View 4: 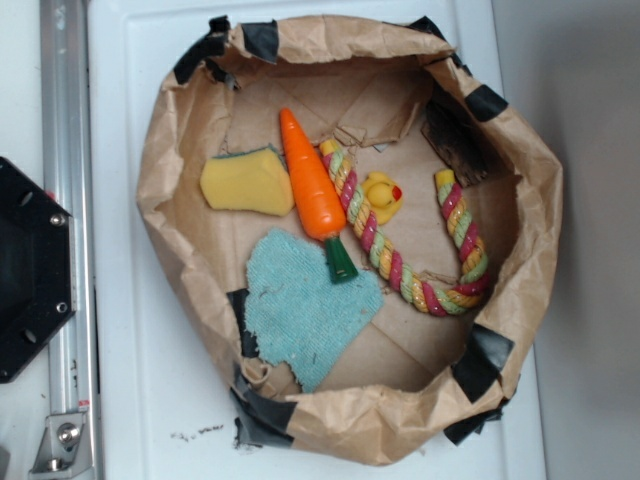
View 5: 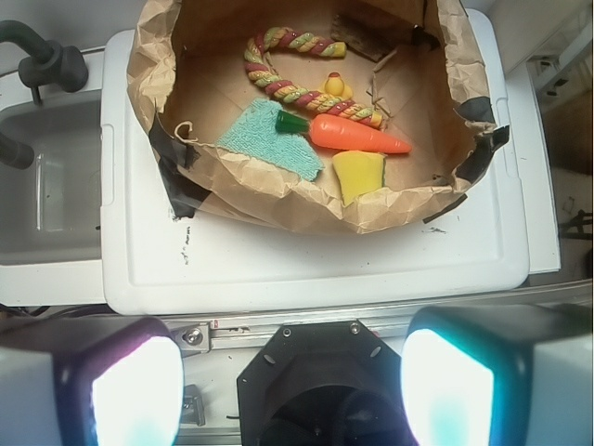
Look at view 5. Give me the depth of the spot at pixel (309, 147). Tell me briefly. 281 mm, roughly.
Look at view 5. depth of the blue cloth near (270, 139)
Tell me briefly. The depth is 282 mm.
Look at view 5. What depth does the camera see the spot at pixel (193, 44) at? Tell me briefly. It's about 289 mm away.
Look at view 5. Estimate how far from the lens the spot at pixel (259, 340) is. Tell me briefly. 285 mm.
